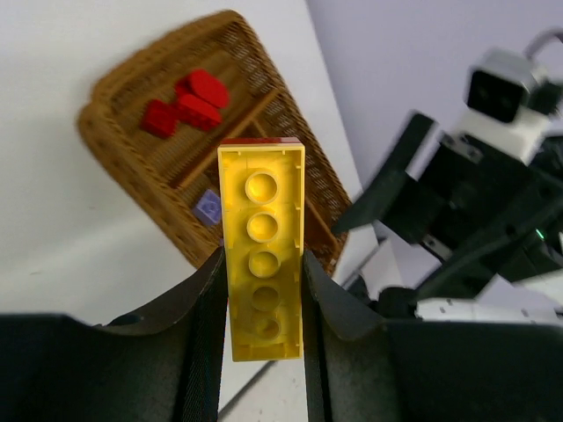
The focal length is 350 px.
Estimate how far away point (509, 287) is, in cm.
75.1
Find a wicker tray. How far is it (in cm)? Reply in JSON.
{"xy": [222, 34], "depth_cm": 48.9}
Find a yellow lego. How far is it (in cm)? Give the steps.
Pixel: (262, 169)
Opposite edges: (225, 249), (303, 249)
Size in pixels = 303 - 225 = 78 px
Physical size ~ 3.1 cm
Distance from the camera = focal length * physical size / size in pixels = 350 * 3.1 / 78 = 13.9 cm
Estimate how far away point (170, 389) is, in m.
0.065
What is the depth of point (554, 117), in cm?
23.9
